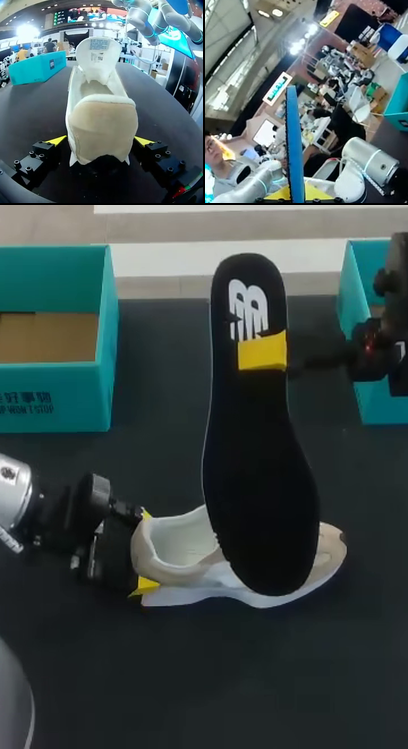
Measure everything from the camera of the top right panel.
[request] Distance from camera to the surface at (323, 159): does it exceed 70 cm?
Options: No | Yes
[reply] Yes
